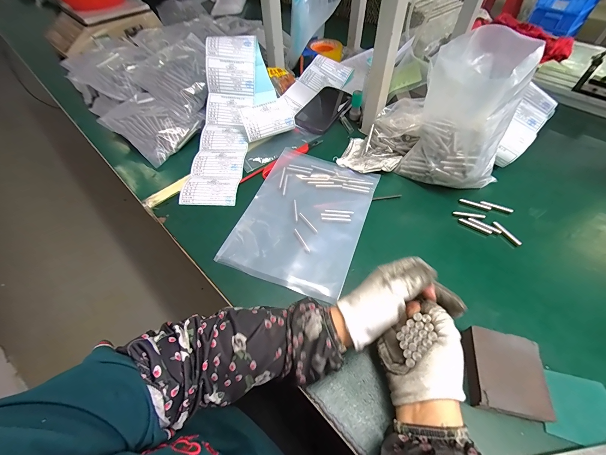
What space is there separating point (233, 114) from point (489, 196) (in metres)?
0.54

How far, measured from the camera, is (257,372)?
27.9 cm

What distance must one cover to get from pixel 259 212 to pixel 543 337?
42.2 cm

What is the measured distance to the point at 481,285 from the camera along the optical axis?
0.38 meters

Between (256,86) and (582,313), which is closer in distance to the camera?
(582,313)

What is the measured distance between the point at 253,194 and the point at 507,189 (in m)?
0.46

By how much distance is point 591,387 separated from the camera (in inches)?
11.74

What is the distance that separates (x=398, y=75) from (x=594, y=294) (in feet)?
1.87

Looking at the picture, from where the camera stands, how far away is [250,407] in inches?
19.62

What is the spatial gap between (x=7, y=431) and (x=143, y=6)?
4.282 feet

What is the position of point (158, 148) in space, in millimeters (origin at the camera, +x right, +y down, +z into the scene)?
(-302, -165, 561)

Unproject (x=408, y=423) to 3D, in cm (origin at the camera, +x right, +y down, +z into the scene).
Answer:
(9.6, 17.9, 24.6)

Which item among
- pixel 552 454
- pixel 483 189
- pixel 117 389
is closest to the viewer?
pixel 117 389

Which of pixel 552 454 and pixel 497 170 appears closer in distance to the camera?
pixel 552 454

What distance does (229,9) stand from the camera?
3.989ft

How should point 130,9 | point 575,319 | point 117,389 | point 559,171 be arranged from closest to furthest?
point 117,389 < point 575,319 < point 559,171 < point 130,9

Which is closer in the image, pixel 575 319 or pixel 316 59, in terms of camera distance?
pixel 575 319

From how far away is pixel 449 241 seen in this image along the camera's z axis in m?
0.43

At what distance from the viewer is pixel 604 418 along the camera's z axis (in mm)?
281

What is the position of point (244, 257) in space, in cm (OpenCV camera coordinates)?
(-9.0, 4.6, 41.2)

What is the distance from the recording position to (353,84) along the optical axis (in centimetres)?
75.1

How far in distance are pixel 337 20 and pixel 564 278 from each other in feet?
3.94

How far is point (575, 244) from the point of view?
1.359 ft
